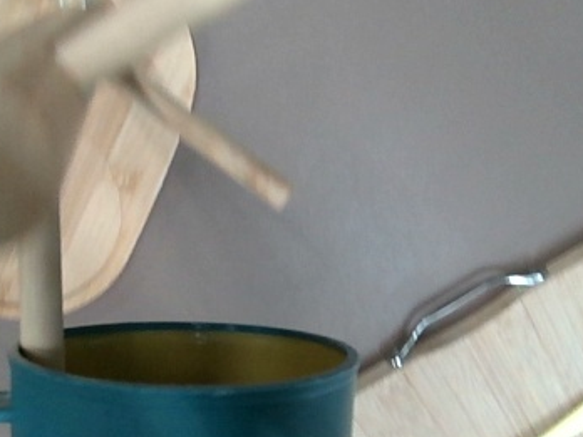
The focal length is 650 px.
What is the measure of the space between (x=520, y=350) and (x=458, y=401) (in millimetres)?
54

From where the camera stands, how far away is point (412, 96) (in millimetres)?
394

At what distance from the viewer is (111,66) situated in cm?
12.9

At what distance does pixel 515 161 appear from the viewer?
16.56 inches

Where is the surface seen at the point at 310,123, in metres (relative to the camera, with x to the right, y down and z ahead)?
(0.010, -0.055, 0.387)

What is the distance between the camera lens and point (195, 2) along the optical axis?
0.123m

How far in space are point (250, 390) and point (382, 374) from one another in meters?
0.346

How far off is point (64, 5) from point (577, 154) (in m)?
0.315

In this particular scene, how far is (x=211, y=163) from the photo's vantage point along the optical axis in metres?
0.384

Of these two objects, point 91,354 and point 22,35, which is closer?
point 22,35

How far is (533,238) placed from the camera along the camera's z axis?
44.2 cm

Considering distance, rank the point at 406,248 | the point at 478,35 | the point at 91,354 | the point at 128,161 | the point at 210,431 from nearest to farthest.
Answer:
the point at 210,431
the point at 91,354
the point at 128,161
the point at 478,35
the point at 406,248

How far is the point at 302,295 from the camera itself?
424 millimetres

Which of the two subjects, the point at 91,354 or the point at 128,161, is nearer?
the point at 91,354

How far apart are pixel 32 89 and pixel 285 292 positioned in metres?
0.325

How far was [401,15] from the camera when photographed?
37.7 cm

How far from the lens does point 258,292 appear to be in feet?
1.370

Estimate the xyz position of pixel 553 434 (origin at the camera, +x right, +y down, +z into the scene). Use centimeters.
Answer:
(18.8, 15.6, 47.6)

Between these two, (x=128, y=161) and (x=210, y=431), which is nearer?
(x=210, y=431)

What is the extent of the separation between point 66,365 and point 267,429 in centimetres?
6.7

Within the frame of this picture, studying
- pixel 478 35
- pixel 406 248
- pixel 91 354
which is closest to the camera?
pixel 91 354

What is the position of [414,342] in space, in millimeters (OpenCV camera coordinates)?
(82, 84, 445)
